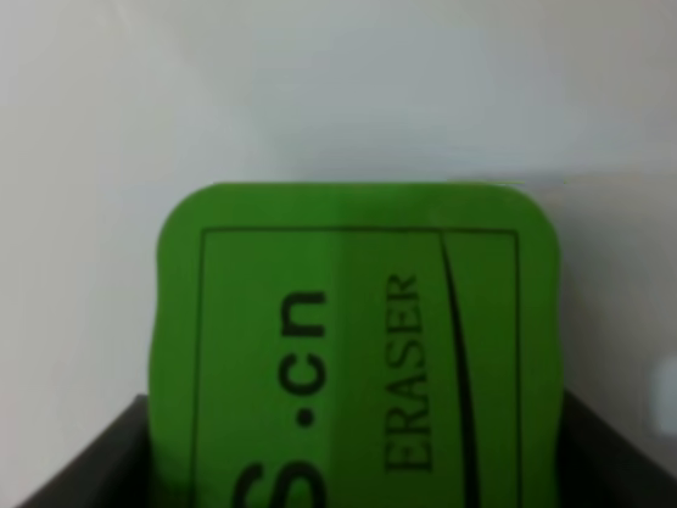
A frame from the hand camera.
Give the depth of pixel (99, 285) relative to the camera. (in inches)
approx. 6.2 in

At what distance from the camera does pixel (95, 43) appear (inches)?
approx. 6.0 in

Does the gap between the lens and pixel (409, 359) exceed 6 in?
no

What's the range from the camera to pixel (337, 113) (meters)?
approx. 0.143 m

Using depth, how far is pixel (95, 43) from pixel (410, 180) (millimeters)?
approx. 70 mm

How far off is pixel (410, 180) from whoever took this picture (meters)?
approx. 0.141 m

